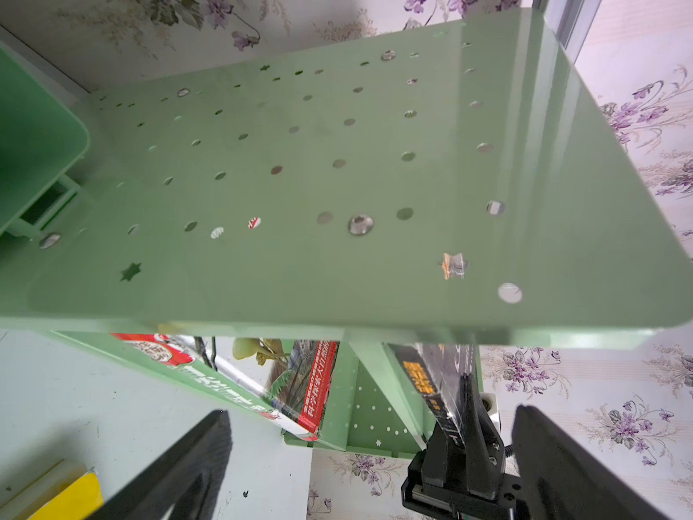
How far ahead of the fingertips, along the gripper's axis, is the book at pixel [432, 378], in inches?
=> 1.4 inches.
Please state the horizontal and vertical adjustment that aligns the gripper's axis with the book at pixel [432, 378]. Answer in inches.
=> Right 1.1 inches, down 0.8 inches.
